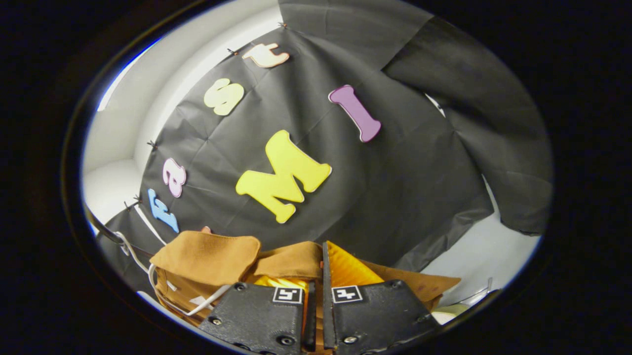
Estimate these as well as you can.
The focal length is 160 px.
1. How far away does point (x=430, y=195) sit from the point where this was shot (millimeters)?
approx. 724 millimeters
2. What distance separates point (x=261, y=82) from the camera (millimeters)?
approx. 564 millimeters
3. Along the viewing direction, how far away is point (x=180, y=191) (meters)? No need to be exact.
approx. 0.56 meters
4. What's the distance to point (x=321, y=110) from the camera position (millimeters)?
approx. 601 millimeters
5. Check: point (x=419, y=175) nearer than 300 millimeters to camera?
no
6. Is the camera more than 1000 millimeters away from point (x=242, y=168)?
no
